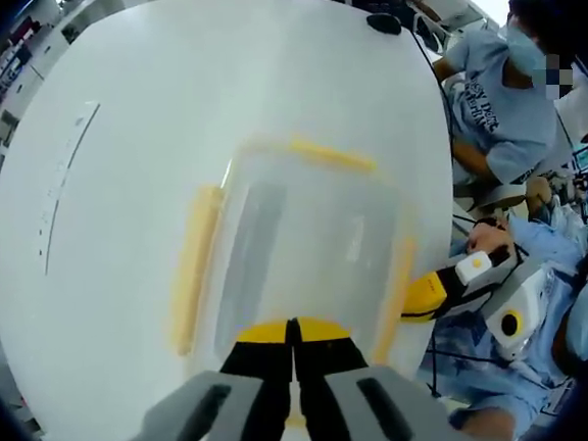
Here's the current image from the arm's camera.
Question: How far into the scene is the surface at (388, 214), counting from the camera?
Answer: about 21.8cm

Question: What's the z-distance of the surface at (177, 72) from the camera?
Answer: about 22.4cm

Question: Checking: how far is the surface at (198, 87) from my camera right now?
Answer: about 22.2cm

